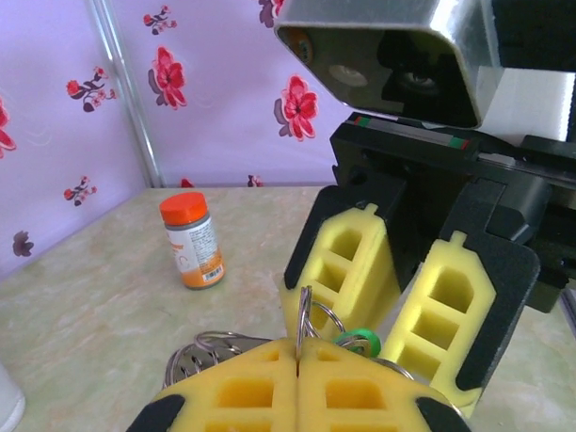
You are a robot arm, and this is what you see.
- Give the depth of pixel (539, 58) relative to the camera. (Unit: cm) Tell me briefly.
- The depth of pixel (539, 58) is 7.2 centimeters.
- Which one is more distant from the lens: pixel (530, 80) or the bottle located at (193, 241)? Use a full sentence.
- Given pixel (530, 80) and the bottle located at (193, 241), the farther one from the lens is the bottle located at (193, 241).
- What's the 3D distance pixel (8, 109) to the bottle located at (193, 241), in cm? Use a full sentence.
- Going straight from pixel (8, 109) to the bottle located at (193, 241) covers 40.9 centimeters.
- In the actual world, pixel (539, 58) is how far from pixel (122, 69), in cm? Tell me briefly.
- distance from pixel (539, 58) to pixel (122, 69) is roughly 83.1 centimeters
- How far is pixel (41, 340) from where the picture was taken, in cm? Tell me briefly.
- Pixel (41, 340) has a depth from the camera of 40.7 centimeters.
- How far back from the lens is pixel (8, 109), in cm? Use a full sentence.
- The estimated depth of pixel (8, 109) from the camera is 57.4 centimeters.
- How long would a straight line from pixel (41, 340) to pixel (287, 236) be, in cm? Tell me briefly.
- The Euclidean distance from pixel (41, 340) to pixel (287, 236) measures 31.9 centimeters.
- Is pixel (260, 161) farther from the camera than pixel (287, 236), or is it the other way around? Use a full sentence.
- Between pixel (287, 236) and pixel (260, 161), the one that lies farther from the camera is pixel (260, 161).
